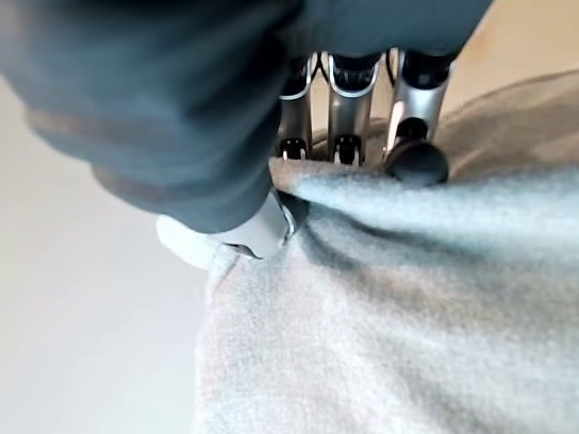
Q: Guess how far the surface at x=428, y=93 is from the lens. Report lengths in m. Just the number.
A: 0.125
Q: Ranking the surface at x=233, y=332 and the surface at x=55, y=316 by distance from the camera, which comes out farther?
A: surface at x=55, y=316
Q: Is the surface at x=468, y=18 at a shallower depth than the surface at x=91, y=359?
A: yes
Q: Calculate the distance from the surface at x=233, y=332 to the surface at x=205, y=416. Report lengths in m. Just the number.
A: 0.031
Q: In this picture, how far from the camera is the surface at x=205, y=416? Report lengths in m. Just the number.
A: 0.120
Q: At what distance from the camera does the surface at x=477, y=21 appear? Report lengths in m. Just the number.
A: 0.087
